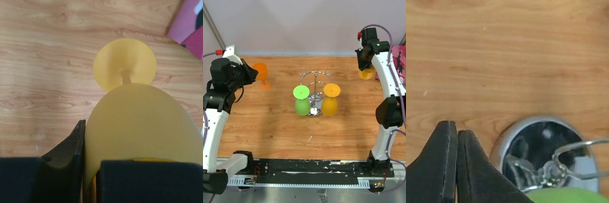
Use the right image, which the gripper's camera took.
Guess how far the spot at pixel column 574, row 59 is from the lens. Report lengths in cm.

It's roughly 62.1 cm from the lens.

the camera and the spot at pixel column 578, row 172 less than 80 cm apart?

yes

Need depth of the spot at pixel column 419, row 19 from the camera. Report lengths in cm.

Roughly 52.0 cm from the viewpoint.

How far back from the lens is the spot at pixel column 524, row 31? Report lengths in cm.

Roughly 59.3 cm.

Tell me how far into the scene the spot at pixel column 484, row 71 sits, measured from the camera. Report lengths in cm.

54.5 cm, roughly.

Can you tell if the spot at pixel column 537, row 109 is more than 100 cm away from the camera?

no

